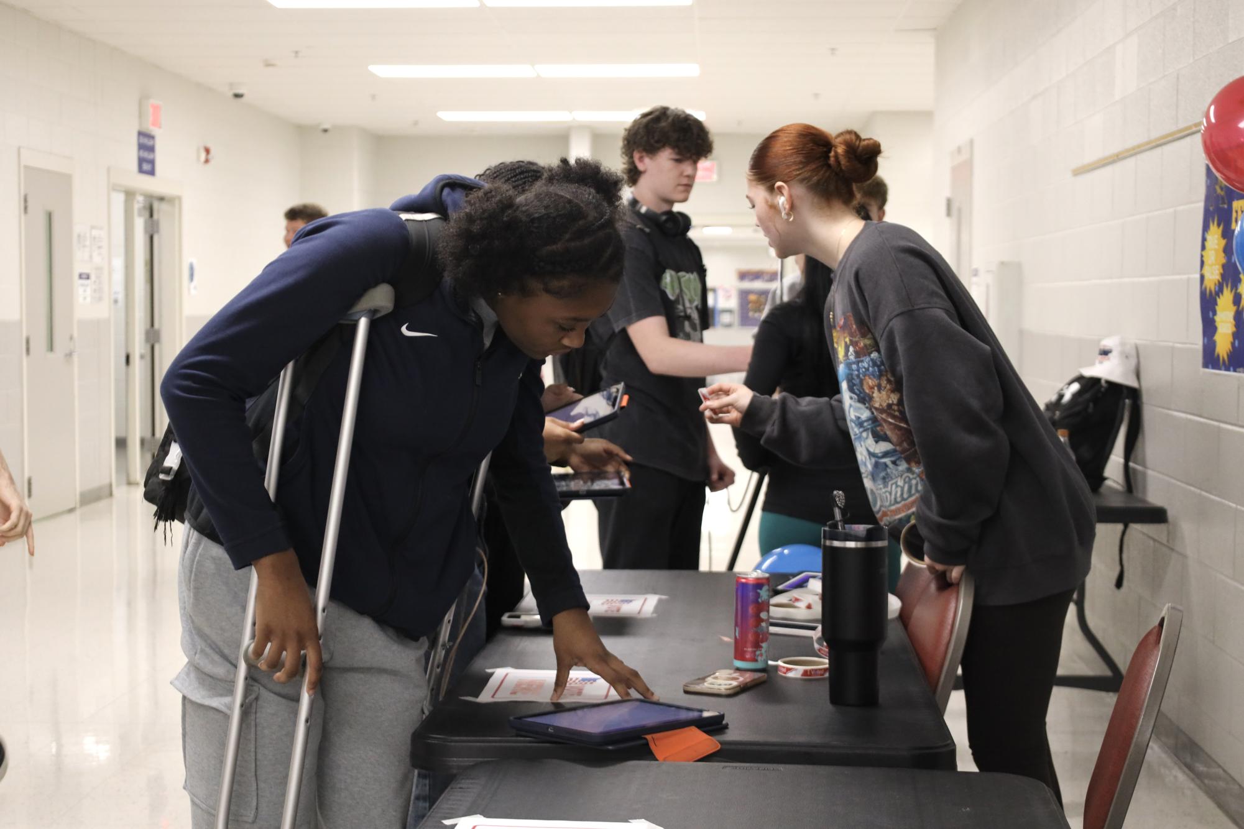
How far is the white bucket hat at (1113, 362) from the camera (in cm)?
410.9
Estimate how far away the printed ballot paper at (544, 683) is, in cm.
177.0
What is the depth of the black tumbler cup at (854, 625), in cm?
167.2
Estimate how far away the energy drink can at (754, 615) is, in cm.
183.5
